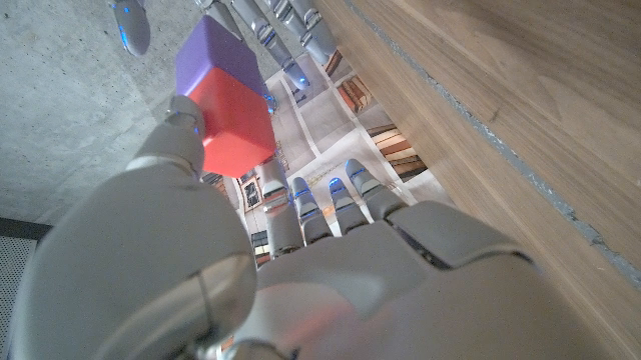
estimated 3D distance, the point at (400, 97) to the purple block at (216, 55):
436 mm.
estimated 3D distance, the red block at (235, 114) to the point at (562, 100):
237 mm.
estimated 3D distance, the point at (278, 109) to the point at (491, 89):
738 mm.
